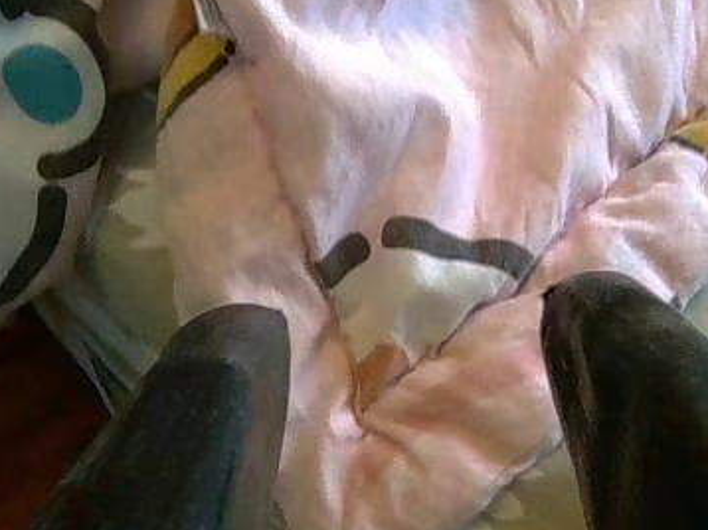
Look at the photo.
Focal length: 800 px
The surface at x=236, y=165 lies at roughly 25.2 cm from the camera.
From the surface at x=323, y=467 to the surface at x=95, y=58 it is 15.5 cm.
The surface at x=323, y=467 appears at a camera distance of 24.4 cm.
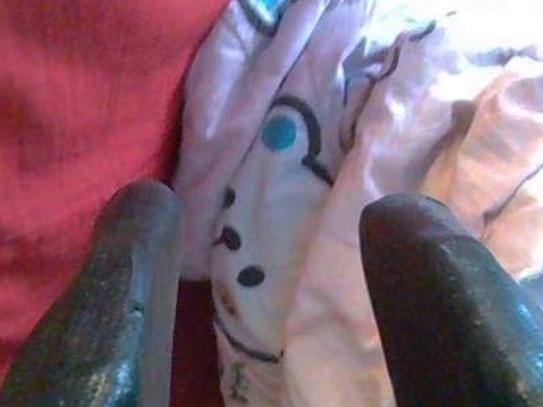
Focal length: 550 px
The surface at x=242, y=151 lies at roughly 39.1 cm from the camera.
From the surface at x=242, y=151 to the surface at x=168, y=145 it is 5.3 cm.
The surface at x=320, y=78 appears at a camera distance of 38.4 cm.
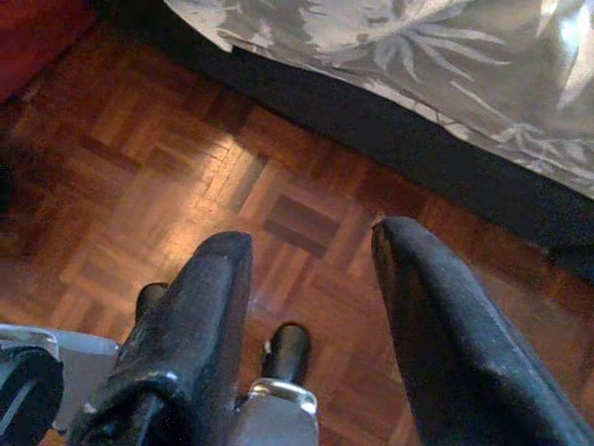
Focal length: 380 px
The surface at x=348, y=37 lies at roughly 39.2 cm from the camera.
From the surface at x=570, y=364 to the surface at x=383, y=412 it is 35.0 cm.
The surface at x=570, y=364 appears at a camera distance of 66.4 cm.
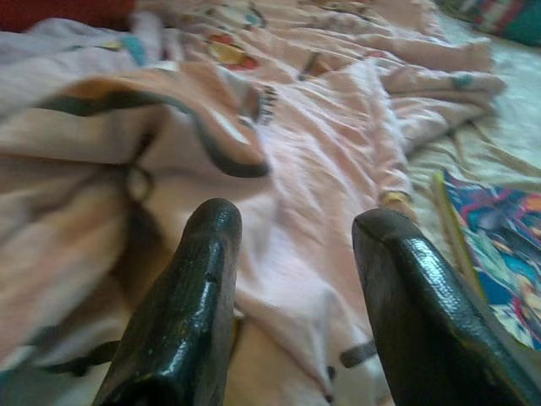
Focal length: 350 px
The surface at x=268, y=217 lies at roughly 24.3 cm from the camera.
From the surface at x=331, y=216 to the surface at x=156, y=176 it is 15.2 cm.
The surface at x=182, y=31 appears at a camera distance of 60.9 cm.
